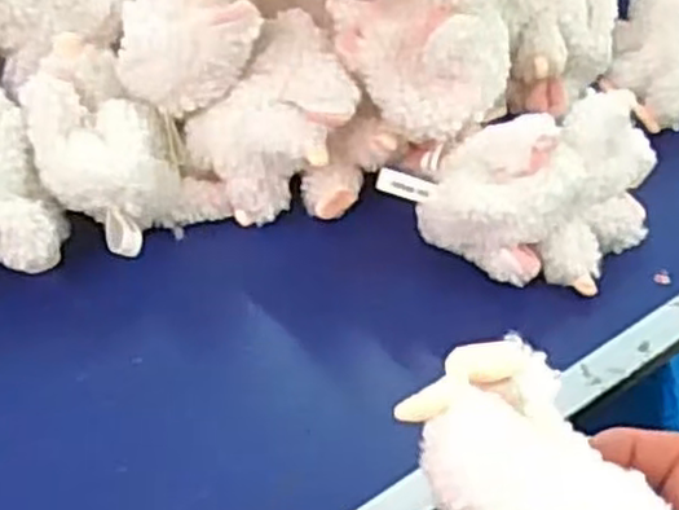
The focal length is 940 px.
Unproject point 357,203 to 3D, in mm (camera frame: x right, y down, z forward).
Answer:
(10, -27, 499)

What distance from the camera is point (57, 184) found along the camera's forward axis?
1.508 ft

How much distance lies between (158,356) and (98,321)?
3.6 centimetres

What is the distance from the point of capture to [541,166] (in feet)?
1.439

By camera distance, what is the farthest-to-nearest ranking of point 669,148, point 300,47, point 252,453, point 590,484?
point 669,148 > point 300,47 > point 252,453 > point 590,484

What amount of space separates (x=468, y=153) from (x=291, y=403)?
15.3 centimetres

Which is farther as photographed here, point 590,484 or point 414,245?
point 414,245

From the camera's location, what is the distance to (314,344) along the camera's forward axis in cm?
45.9

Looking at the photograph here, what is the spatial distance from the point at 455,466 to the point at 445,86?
26.2 centimetres

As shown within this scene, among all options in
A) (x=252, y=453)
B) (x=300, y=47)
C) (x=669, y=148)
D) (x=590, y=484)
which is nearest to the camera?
(x=590, y=484)

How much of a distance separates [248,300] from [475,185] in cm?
12.6

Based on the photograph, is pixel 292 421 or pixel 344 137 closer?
pixel 292 421

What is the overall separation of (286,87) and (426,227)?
9.9 centimetres

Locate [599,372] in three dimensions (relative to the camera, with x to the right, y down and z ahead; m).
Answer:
(0.124, 0.056, 0.443)

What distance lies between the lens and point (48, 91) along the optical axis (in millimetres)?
457

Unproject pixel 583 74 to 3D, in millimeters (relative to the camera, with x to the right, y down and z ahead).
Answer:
(143, -105, 541)

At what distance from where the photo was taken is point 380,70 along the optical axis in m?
0.466

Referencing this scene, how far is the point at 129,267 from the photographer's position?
1.584 ft

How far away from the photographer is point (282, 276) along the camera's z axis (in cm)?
48.3

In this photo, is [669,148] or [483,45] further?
[669,148]

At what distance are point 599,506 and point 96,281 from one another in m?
0.295

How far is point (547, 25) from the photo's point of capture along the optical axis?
0.519 m

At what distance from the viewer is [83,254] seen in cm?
48.6
